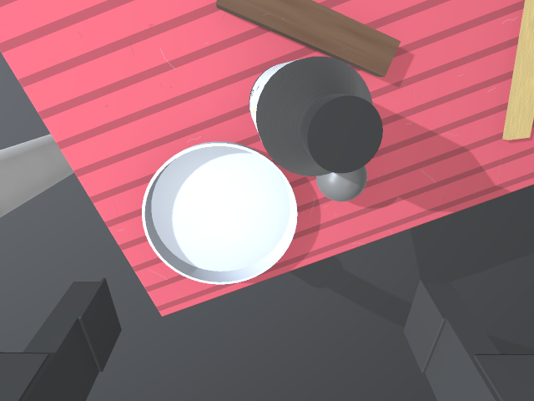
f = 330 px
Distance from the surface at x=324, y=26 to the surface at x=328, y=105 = 0.154 metres
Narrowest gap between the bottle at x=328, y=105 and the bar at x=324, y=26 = 0.015 metres
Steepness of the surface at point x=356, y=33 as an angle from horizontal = 0 deg
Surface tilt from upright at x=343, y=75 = 29 deg
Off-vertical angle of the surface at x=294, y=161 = 29 deg
